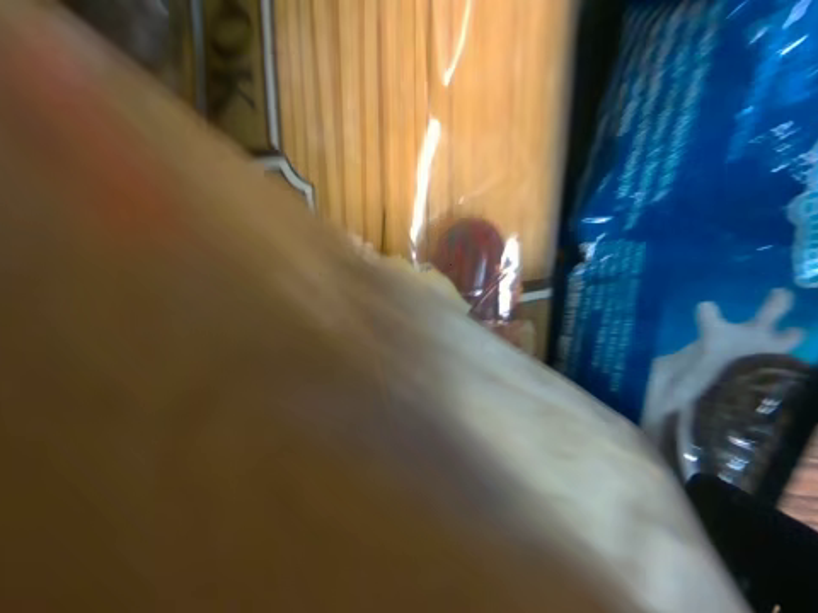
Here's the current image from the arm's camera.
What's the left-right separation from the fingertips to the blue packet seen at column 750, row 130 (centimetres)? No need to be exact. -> 6 to the right
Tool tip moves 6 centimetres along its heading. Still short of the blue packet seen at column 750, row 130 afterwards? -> No
